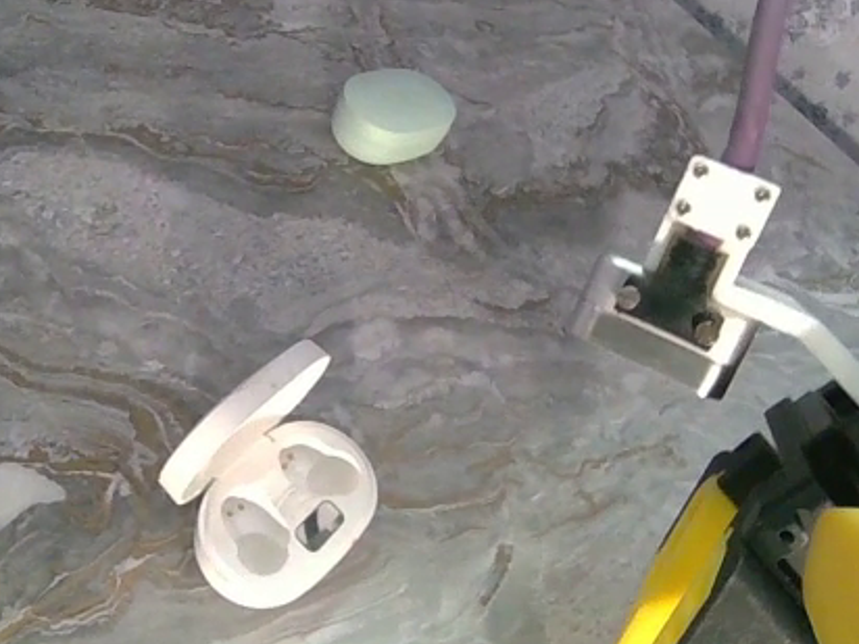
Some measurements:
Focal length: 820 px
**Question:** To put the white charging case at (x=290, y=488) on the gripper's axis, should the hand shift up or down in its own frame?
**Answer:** down

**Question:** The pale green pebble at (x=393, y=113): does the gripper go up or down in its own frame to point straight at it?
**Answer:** down

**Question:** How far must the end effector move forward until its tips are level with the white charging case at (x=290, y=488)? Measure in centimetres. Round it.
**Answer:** 12

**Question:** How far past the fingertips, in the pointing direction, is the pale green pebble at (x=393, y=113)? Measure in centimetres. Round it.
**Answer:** 28

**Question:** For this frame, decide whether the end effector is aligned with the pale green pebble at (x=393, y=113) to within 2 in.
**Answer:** yes

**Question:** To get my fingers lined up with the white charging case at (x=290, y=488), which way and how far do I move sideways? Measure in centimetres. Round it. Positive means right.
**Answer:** -3

